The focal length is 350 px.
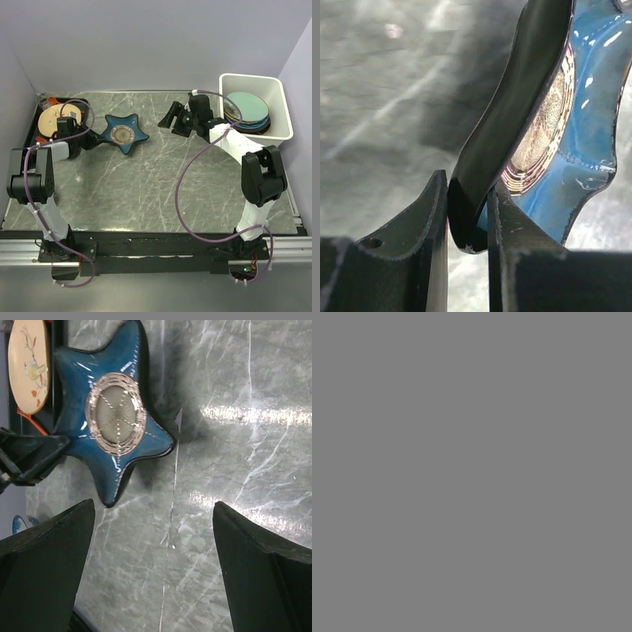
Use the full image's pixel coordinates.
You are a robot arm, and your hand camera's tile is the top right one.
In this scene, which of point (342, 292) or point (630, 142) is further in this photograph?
point (630, 142)

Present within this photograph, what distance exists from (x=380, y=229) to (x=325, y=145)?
0.09 metres

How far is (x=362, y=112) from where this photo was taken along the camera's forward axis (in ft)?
0.54

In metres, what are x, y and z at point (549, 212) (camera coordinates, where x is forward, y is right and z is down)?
(0.242, 0.052, 0.039)

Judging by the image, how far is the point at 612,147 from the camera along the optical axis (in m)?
0.27

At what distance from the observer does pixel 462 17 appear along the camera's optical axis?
19.3 cm

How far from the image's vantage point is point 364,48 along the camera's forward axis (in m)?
0.16

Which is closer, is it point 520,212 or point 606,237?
point 520,212

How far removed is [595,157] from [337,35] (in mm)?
207

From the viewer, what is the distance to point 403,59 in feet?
0.57

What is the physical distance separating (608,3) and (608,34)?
0.03 m

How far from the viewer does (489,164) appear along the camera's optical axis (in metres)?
0.12

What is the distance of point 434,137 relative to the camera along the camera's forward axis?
0.669ft

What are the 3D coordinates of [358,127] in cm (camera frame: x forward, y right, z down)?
(16.5, -5.5, -1.4)

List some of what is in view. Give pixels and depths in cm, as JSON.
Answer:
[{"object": "plate", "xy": [579, 101], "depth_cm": 24.9}]

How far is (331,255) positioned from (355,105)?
139mm

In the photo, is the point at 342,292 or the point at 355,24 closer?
the point at 342,292

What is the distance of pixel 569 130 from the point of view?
0.26m
